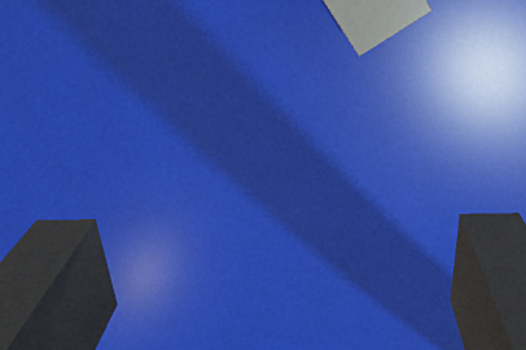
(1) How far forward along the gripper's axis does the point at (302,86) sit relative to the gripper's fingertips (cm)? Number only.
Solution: 22.9
